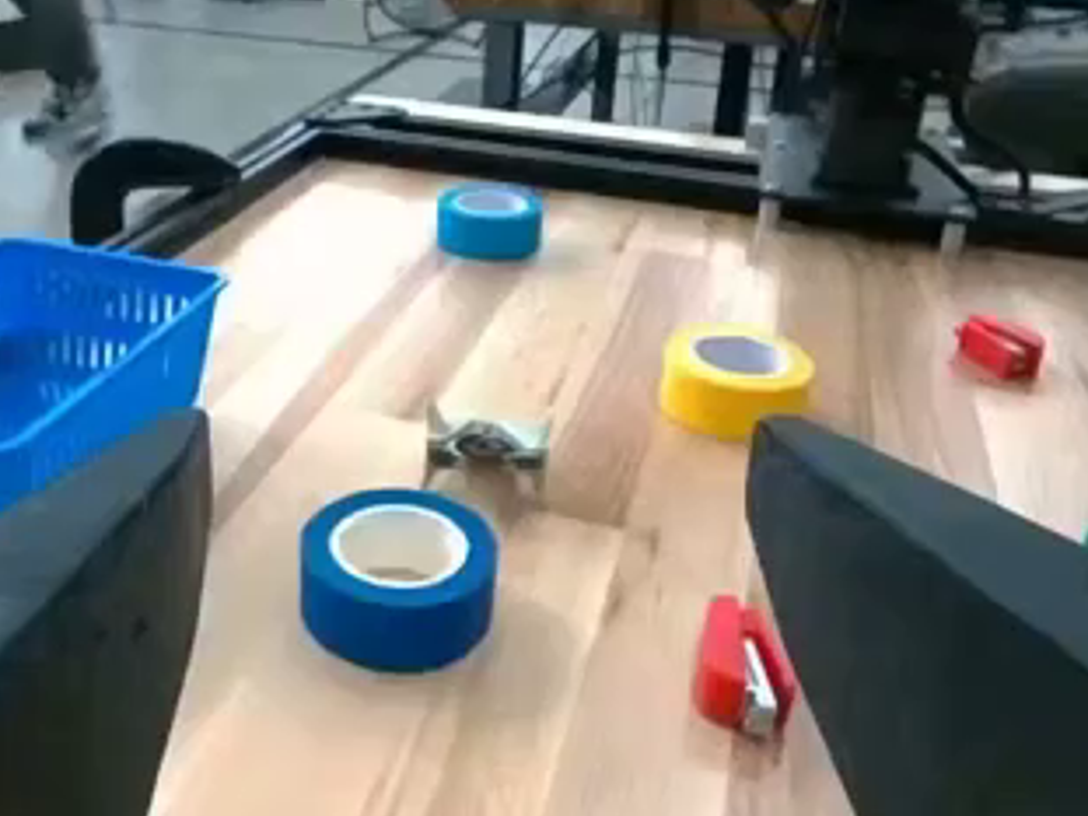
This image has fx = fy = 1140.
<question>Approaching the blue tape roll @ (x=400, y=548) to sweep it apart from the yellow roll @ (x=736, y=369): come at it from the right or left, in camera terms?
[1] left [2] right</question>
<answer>[2] right</answer>
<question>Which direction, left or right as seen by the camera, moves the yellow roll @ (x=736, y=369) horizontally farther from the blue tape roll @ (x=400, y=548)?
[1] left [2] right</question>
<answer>[2] right</answer>
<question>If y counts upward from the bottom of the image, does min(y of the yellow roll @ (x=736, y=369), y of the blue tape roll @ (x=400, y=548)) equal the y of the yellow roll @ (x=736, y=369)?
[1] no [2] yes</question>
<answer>[1] no</answer>
